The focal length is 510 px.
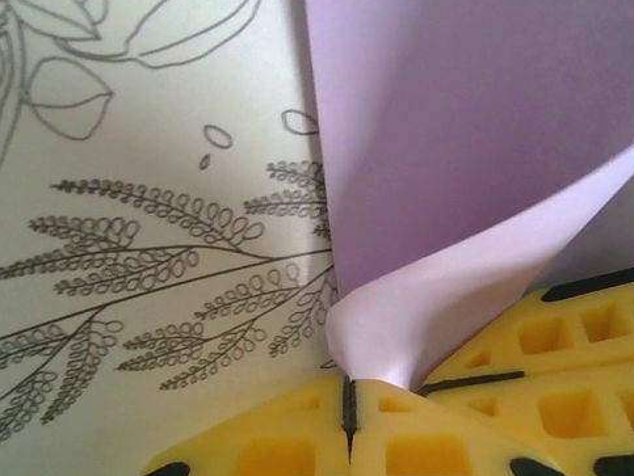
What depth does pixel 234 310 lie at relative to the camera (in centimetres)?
8.4

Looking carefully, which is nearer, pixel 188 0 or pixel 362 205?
pixel 188 0

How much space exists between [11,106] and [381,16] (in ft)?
0.17

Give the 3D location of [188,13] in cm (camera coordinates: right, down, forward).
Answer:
(-1.7, -2.9, 6.5)

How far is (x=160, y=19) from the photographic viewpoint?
2.51 inches

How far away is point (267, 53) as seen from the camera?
7.2cm

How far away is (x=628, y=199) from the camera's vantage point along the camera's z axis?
0.13 m

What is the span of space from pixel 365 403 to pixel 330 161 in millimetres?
38

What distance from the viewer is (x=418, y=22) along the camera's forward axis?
2.98 inches

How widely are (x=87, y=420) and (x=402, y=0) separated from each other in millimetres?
78

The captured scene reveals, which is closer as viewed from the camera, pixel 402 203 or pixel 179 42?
pixel 179 42

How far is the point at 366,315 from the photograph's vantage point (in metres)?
0.09

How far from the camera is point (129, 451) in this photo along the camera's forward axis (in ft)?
0.27

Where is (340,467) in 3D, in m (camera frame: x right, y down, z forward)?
(0.003, 0.029, 0.065)

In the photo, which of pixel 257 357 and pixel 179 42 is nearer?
pixel 179 42

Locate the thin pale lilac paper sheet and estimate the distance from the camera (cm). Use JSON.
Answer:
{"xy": [492, 99], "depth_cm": 8.2}

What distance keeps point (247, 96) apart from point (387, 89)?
22 millimetres

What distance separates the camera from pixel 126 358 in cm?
7.8
